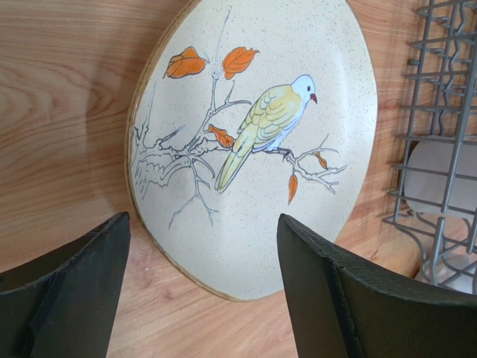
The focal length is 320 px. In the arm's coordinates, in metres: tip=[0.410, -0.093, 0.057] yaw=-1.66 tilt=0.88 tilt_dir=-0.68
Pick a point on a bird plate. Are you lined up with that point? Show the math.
Bird plate: at (256, 149)
Going straight down, the gripper lands at: (174, 209)
Error right in the image ≈ 0.064 m
Error up in the image ≈ 0.029 m
Image right, in the arm's axes = (cos(yaw), sin(yaw)) = (cos(-1.66), sin(-1.66)) = (-0.089, -0.996)
Image up, in the arm's axes = (-sin(yaw), cos(yaw)) = (0.996, -0.089)
Move = error right * image right + error up * image up = 0.064 * (-0.089, -0.996) + 0.029 * (0.996, -0.089) = (0.023, -0.066) m
New position = tip + move = (0.410, -0.093) + (0.023, -0.066) = (0.433, -0.159) m
Length of the move = sqrt(0.023^2 + (-0.066)^2) = 0.070 m
Lined up (within 0.02 m)? 0.070 >= 0.02, so no
